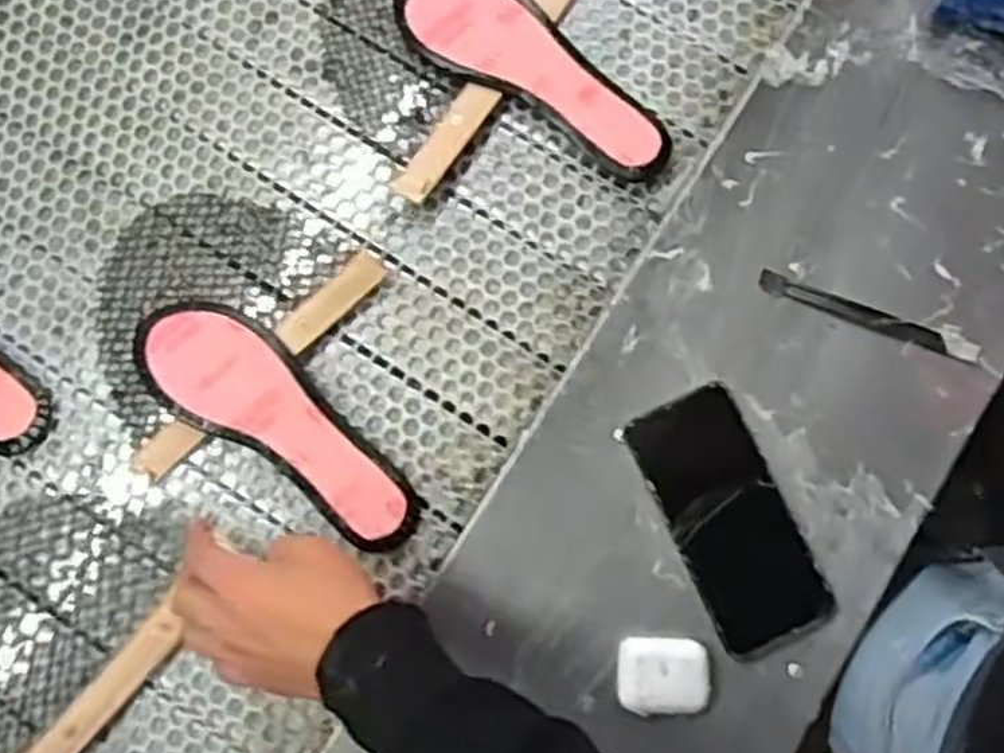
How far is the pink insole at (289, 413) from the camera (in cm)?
66.2
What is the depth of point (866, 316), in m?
0.650
